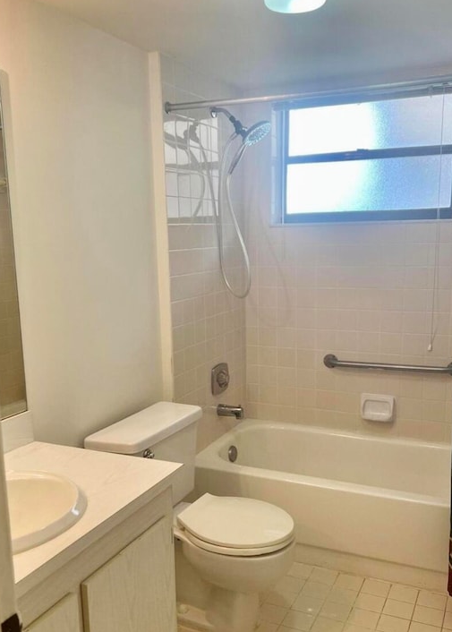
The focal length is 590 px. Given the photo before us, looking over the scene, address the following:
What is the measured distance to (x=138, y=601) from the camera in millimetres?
1553

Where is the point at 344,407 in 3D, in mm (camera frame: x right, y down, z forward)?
(649, 504, 3201)

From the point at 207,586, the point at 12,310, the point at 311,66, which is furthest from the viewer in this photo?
the point at 311,66

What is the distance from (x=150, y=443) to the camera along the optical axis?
6.93ft

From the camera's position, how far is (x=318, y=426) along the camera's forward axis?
327cm

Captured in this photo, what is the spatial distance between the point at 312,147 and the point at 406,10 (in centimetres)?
122

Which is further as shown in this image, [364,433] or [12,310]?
[364,433]

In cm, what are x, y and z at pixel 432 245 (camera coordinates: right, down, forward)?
(102, -34, 290)

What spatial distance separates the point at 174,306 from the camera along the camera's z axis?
265 cm

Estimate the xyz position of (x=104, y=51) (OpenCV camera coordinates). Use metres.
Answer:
(-0.44, -0.96, 2.21)

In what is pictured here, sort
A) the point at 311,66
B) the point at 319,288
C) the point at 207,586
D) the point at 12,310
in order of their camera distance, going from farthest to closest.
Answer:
the point at 319,288 → the point at 311,66 → the point at 207,586 → the point at 12,310

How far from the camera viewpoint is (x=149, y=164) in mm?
2512

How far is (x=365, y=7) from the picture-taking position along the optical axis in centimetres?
196

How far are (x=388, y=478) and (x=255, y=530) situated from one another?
1.19m

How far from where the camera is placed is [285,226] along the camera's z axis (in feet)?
10.6

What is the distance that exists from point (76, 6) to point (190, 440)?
159 centimetres

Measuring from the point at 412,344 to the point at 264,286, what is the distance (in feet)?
2.81

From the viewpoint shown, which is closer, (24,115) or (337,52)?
(24,115)

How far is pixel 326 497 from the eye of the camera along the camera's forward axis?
2526 mm

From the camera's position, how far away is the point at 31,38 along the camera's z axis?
1882 mm

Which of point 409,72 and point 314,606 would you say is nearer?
point 314,606

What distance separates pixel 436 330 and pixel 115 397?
5.33 ft

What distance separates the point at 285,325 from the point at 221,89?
1.26m
